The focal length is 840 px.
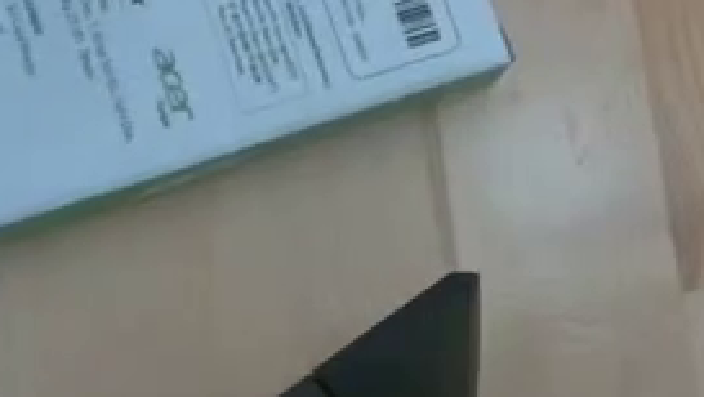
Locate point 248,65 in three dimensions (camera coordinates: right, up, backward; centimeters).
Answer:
(-1.7, 2.3, -14.7)

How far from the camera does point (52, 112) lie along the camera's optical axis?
0.485 feet

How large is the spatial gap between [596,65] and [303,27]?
0.060 meters

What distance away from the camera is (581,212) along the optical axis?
16.1 centimetres

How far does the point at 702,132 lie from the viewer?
163mm

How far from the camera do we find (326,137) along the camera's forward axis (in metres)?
0.162

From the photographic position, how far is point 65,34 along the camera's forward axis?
0.149m

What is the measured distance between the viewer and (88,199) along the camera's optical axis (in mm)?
149

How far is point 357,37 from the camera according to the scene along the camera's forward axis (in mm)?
148

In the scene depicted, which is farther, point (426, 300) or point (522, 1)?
point (522, 1)

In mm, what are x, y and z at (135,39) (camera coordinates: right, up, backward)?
(-35, 27, -148)

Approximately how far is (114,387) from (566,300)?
8.2cm

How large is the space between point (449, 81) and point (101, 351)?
0.076 meters

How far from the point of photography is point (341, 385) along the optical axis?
2.96 inches

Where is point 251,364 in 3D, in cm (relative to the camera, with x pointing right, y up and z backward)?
(-1.7, -2.9, -15.7)

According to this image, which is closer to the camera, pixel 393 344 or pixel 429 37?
pixel 393 344

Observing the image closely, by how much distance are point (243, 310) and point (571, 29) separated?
8.4 centimetres

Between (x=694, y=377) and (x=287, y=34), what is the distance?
10.1 centimetres

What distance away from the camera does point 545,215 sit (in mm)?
161

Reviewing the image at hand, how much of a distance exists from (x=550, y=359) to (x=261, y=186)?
63 mm
